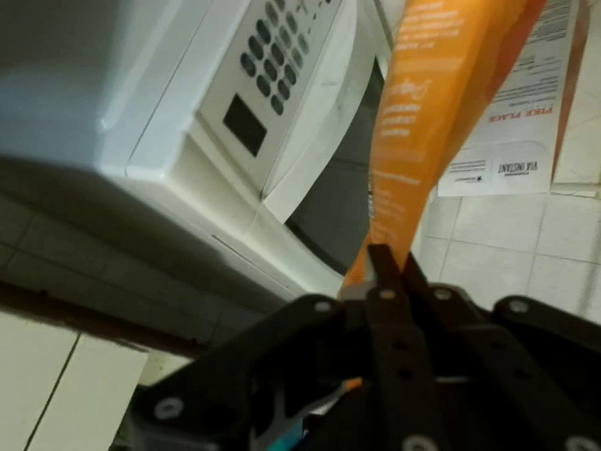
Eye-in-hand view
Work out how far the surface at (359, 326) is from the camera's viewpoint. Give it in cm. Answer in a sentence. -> Measured from the camera, the surface at (359, 326) is 12.1 cm away.
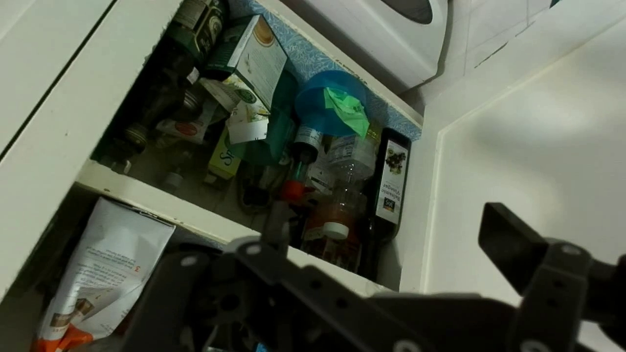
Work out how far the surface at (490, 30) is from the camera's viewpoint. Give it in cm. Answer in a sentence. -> Measured from the camera, the surface at (490, 30) is 58.3 cm away.
